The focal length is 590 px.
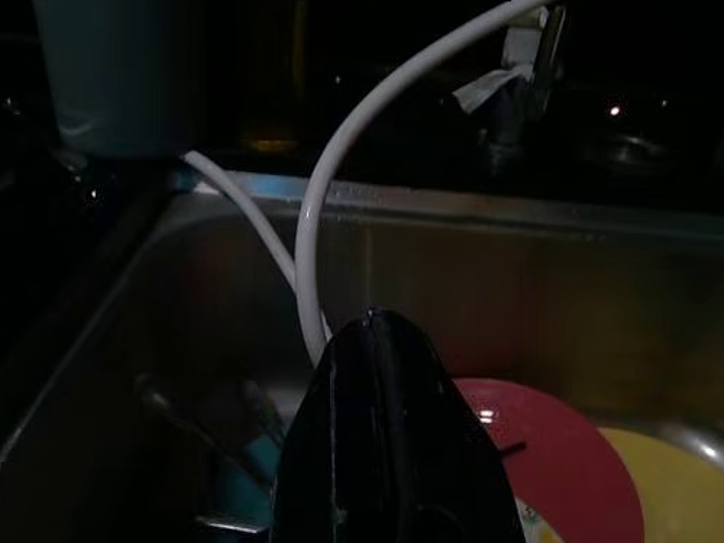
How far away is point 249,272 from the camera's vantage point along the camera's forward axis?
0.434 meters

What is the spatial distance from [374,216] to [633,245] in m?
0.192

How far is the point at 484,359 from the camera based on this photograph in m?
0.496

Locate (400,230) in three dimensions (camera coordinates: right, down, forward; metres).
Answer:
(0.028, -0.031, 0.440)

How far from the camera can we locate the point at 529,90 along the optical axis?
41.0 centimetres

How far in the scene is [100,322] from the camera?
304 millimetres

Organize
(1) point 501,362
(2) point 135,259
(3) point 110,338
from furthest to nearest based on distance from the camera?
(1) point 501,362, (2) point 135,259, (3) point 110,338

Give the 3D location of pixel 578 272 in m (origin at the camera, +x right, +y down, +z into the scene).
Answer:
(0.162, 0.001, 0.455)

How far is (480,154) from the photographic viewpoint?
484mm

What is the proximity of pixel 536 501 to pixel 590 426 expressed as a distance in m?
0.073

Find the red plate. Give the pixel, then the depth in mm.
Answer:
[558,465], 444 mm

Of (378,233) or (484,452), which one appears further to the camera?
(378,233)

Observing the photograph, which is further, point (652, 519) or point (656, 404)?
point (656, 404)

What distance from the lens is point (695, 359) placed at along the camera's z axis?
0.483 meters

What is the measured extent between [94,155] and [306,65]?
169 millimetres

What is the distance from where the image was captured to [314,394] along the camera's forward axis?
85 mm

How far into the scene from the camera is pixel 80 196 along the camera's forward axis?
355 millimetres

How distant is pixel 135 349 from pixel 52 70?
20.3 centimetres
